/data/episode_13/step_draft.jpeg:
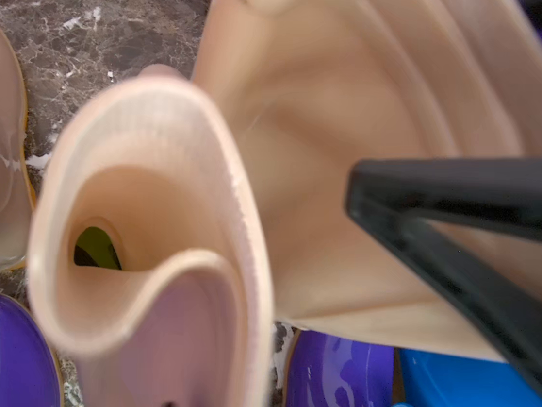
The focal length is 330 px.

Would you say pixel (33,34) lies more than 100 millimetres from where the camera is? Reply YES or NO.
YES
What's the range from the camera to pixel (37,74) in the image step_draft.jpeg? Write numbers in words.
Three hundred eight millimetres
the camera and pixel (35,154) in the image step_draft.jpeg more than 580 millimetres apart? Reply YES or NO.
NO
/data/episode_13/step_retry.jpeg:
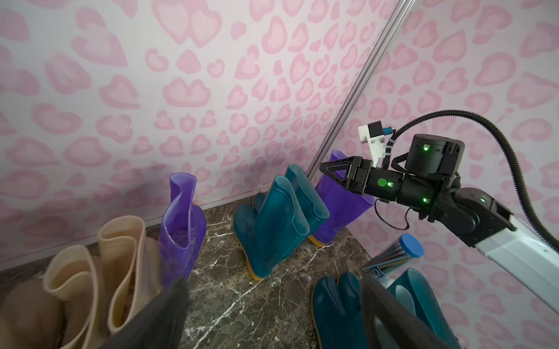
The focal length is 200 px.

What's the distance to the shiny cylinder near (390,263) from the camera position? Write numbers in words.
Six hundred fourteen millimetres
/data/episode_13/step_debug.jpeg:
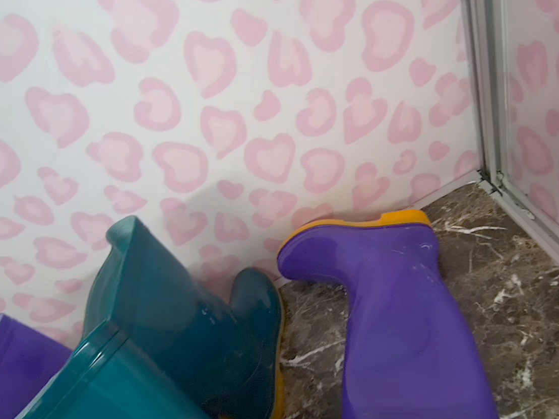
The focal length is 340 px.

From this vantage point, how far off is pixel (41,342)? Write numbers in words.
Four hundred thirty-two millimetres
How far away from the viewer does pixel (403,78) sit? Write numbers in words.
Four hundred forty-nine millimetres
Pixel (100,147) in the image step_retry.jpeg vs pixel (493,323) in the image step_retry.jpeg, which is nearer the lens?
Pixel (100,147) in the image step_retry.jpeg
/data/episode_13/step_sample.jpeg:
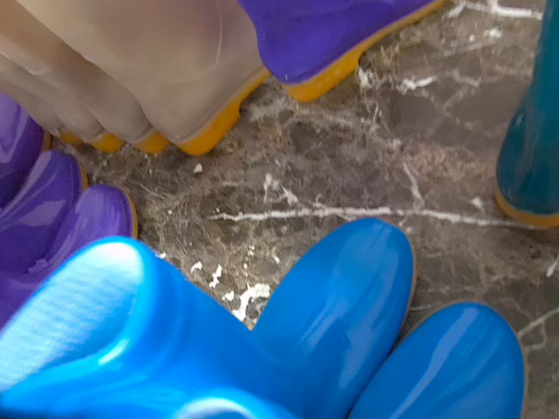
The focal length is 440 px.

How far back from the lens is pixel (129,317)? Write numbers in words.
One hundred four millimetres
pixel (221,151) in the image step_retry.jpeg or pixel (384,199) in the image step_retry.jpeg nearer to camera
Pixel (384,199) in the image step_retry.jpeg
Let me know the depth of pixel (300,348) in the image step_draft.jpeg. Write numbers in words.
Three hundred sixteen millimetres
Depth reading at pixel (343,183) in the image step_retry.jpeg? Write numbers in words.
Three hundred ninety-four millimetres
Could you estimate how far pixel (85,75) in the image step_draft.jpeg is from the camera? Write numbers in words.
Three hundred twenty-five millimetres
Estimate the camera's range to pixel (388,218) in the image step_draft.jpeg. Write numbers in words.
Eighty-four millimetres
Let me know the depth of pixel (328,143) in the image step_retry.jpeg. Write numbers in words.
Eight hundred eighty-one millimetres
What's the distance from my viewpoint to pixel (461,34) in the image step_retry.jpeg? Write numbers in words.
Five hundred twenty millimetres
